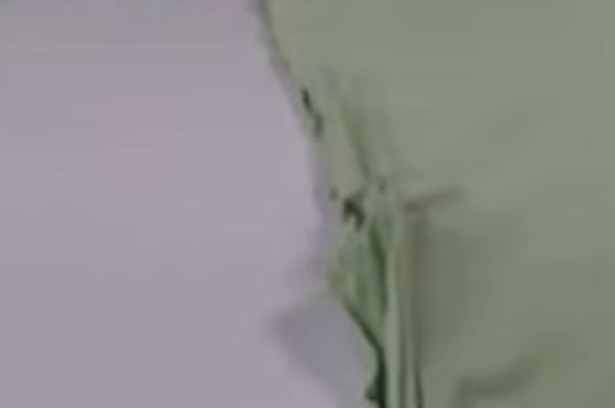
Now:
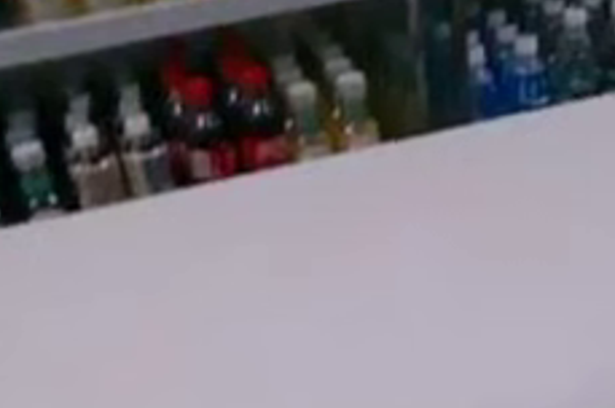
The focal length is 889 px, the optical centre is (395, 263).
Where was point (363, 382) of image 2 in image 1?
[206, 93]
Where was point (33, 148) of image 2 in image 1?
out of view
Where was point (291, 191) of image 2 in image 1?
out of view
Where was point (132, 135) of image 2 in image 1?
out of view
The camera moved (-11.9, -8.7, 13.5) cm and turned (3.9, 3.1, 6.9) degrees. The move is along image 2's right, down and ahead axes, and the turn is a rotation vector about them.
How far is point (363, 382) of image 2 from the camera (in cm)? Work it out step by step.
Match in image 1: (206, 93)
Lens distortion: small
Without the rotation = (206, 93) rotated by (-3.9, -3.1, -6.9) degrees = (142, 180)
Disparity in x = 142 - 363 = -221 px
Pixels from centre = 142 - 395 = -253 px
Depth = (focal length * move right - pixels from centre * move ahead) / disparity = (889 * (-11.9) - (-253) * 13.5) / (-221) = (-10579.1 - (-3415.5)) / (-221) = -7163.6 / (-221) = 32.4 cm
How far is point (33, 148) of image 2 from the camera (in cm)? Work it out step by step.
Match in image 1: out of view, so can't triangulate
Depth by eye: about 114.6 cm
